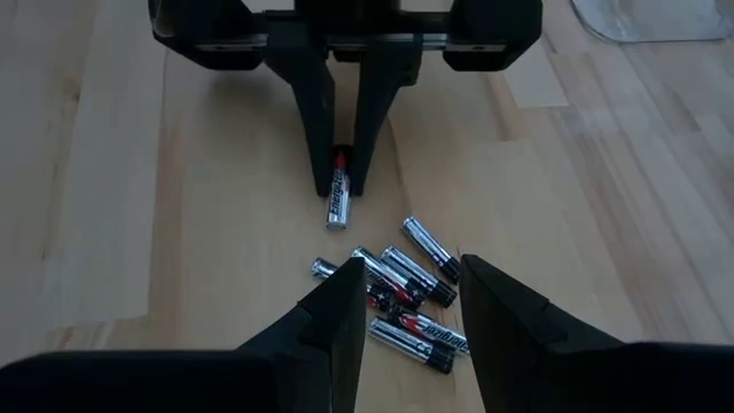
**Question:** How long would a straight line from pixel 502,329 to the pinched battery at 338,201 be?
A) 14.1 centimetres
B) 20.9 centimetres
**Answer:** A

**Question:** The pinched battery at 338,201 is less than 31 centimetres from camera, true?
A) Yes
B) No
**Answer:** A

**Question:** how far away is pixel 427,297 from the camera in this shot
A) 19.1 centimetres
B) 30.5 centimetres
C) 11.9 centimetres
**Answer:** A

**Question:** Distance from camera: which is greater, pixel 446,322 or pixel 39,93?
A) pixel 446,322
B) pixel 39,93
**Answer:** B

